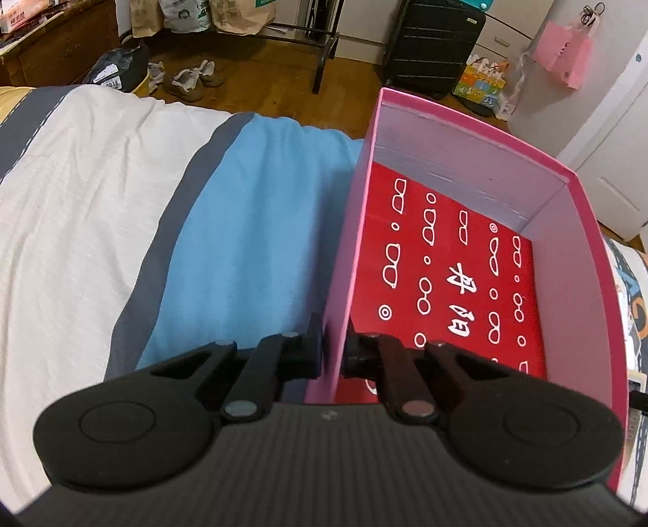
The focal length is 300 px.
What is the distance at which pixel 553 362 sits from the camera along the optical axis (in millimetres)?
200

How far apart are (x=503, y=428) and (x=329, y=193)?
0.265m

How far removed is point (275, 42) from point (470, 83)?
1.030m

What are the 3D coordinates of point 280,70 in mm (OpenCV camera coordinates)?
(-206, -802, 1169)

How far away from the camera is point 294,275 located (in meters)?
0.243

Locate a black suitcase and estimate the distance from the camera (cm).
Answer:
(433, 45), 104.2 cm

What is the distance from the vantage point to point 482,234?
0.251m

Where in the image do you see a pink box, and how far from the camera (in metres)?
[576,283], 0.197 metres

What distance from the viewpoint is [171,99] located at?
3.079ft

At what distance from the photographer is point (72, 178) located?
24.2 cm

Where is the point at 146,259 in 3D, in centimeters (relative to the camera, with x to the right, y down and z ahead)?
(-15.2, 0.7, 22.4)

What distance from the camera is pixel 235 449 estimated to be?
4.8 cm

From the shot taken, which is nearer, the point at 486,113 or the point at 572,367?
the point at 572,367

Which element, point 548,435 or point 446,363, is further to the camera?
point 446,363

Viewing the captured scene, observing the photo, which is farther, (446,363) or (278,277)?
(278,277)

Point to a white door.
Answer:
[608,133]

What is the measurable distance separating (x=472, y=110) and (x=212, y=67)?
1.257 metres

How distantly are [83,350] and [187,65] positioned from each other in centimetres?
135.3

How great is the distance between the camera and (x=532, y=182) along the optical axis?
0.237 metres

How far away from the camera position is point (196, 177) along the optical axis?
0.273m
